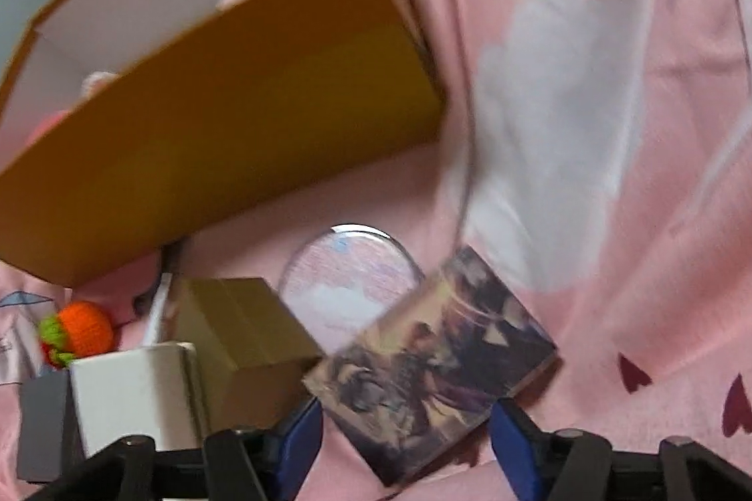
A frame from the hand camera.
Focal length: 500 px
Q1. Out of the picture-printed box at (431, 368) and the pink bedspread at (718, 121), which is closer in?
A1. The pink bedspread

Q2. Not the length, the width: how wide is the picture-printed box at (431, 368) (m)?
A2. About 0.059 meters

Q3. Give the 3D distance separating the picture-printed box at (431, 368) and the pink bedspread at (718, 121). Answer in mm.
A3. About 136 millimeters

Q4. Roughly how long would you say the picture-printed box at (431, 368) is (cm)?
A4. About 8.7 centimeters

